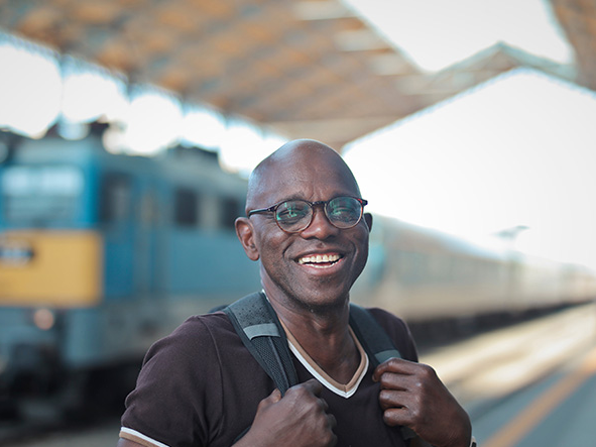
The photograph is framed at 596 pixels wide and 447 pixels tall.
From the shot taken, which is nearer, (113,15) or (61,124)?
(61,124)

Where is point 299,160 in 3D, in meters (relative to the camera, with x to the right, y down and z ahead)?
(0.00, -0.14, 1.78)

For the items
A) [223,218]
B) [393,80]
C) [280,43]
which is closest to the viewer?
[223,218]

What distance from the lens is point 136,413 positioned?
57.8 inches

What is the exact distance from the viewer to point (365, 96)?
3786 centimetres

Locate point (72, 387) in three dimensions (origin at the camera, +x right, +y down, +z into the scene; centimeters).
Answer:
(-250, 182, 878)

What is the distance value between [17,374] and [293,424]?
25.4 ft

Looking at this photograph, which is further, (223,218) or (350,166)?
(223,218)

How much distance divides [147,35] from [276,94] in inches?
354

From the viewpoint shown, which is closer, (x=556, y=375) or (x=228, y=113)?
(x=556, y=375)

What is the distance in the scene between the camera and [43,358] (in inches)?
324

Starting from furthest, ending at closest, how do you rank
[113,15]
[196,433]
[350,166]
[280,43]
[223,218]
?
1. [280,43]
2. [113,15]
3. [223,218]
4. [350,166]
5. [196,433]

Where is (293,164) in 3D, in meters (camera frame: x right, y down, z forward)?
(-0.01, -0.13, 1.78)

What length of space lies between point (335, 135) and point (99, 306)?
35.1 meters

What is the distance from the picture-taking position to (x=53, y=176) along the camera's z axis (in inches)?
350

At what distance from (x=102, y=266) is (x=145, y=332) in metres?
1.05

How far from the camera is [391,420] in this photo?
169cm

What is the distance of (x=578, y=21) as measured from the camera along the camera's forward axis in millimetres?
26603

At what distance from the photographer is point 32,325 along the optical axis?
8.45 metres

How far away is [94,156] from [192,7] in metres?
17.0

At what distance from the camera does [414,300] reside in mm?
20935

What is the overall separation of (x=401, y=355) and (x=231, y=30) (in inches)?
1020

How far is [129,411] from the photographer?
1.49 metres
